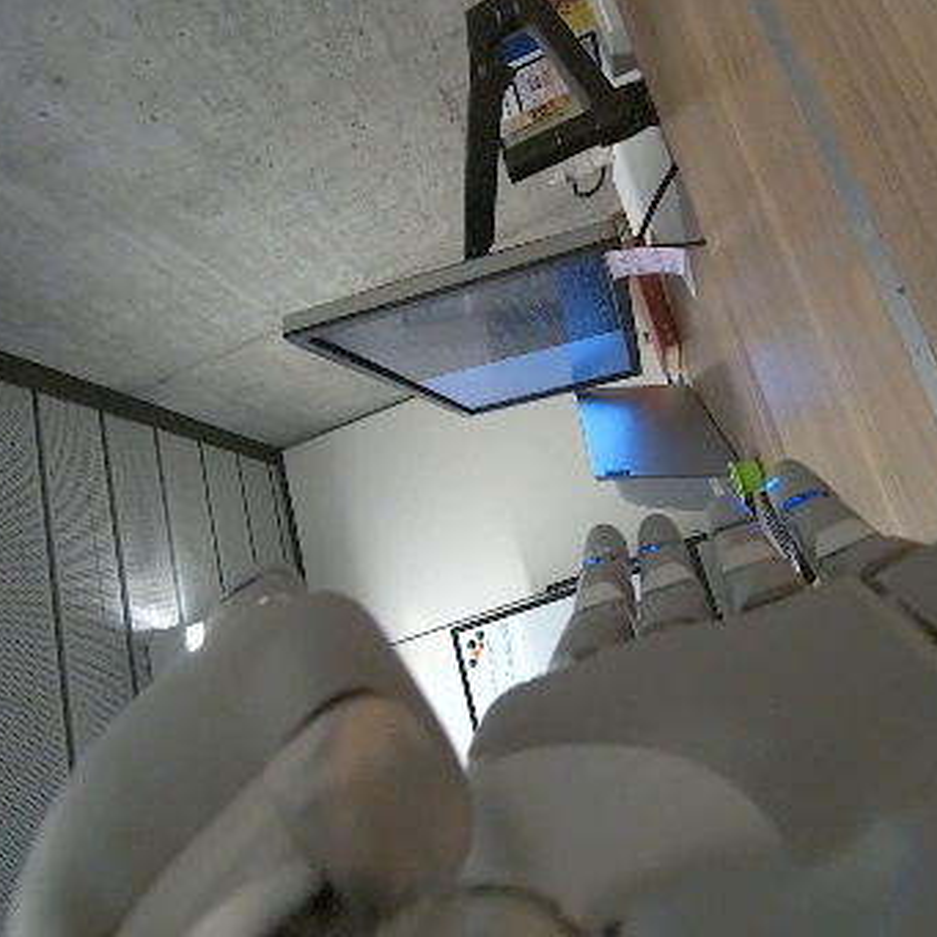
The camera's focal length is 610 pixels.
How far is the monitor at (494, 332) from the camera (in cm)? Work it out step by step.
Real size ≈ 35.2 cm
Edge pixels: (360, 370), (627, 296)
Size in pixels = sqrt((627 - 360)^2 + (370 - 296)^2) = 277 px
Depth = focal length * real size / size in pixels = 610 * 35.2 / 277 = 77.5 cm
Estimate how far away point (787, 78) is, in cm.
29.9
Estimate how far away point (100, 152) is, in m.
1.18
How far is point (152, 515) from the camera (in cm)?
190.0
